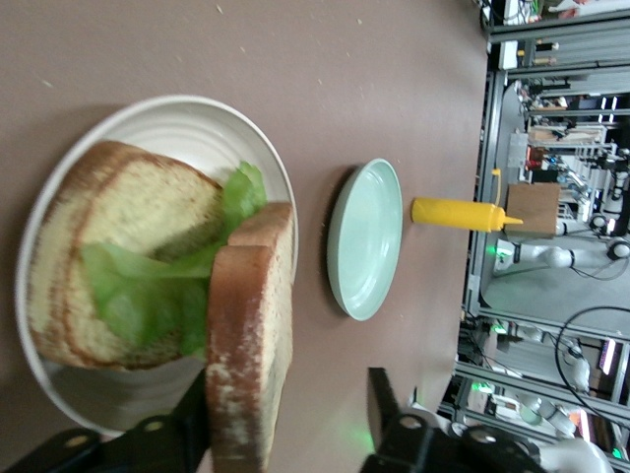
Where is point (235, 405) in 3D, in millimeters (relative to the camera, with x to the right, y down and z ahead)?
(-26, 53, 122)

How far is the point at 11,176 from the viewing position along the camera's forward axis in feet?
0.54

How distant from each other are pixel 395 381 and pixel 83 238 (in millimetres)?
698

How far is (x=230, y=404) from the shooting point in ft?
0.40

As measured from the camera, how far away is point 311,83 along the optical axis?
1.162 feet

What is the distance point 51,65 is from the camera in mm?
171

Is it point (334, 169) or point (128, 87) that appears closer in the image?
point (128, 87)

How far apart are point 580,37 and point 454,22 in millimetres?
565

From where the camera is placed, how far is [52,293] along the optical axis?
14.8 cm

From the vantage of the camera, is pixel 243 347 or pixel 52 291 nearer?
pixel 243 347

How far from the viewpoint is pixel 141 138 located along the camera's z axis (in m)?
0.20

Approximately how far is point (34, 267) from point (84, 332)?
3.3cm

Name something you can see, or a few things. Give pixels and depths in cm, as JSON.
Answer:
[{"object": "plate", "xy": [187, 123], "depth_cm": 22.1}, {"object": "lettuce", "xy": [148, 292], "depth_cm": 18.7}, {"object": "bottom slice", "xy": [118, 212], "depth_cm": 16.5}]

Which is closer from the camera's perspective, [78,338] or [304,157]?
[78,338]

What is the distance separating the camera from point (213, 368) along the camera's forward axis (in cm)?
12.0

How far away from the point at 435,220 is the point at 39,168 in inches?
24.12

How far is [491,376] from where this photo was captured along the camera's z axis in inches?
58.19

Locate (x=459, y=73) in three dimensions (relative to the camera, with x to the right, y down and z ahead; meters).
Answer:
(0.329, -0.389, 0.885)
